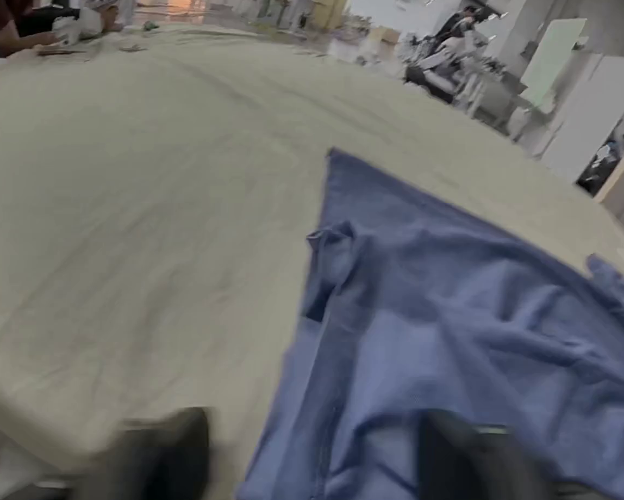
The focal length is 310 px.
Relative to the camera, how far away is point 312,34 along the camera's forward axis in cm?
523.3

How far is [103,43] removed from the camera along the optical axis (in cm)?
48.2

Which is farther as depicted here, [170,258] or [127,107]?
[127,107]

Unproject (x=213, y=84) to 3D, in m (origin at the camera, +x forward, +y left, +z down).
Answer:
(0.382, 0.136, -0.233)

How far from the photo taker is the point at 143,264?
153mm

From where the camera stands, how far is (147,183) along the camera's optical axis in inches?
7.88

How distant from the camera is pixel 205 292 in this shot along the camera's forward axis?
15.3 centimetres

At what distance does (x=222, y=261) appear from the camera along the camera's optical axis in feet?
0.559

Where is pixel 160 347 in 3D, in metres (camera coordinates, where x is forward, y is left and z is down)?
(0.125, 0.069, 0.043)

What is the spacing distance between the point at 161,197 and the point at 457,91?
427.4 centimetres

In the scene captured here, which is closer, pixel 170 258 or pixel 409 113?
pixel 170 258

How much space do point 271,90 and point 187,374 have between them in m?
0.410

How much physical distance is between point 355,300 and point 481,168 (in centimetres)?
44.3

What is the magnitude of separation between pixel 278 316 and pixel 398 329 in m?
0.064

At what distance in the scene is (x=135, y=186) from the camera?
195 millimetres

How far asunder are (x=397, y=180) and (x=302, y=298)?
177 mm

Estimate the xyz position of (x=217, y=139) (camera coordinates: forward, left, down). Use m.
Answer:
(0.269, 0.087, -0.104)

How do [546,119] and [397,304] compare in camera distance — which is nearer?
[397,304]

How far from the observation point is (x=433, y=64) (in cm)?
332.6

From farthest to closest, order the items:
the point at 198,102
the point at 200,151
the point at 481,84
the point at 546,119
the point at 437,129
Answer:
the point at 481,84 > the point at 546,119 > the point at 437,129 > the point at 198,102 > the point at 200,151

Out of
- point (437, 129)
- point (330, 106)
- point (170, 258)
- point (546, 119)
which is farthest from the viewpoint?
point (546, 119)

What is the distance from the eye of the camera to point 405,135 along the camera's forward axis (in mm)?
445

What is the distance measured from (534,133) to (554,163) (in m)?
0.929
